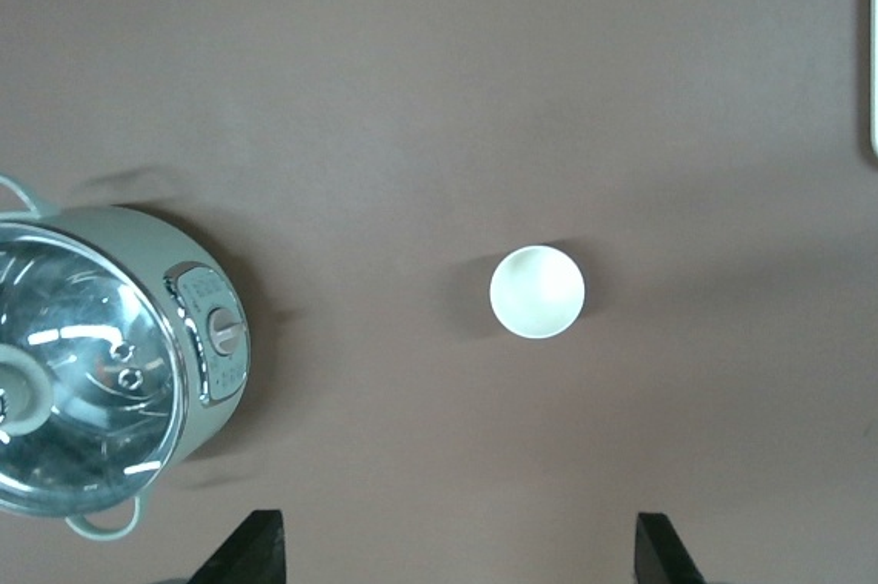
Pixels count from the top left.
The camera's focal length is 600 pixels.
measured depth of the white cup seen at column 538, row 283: 53 centimetres.
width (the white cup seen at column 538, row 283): 8 centimetres.
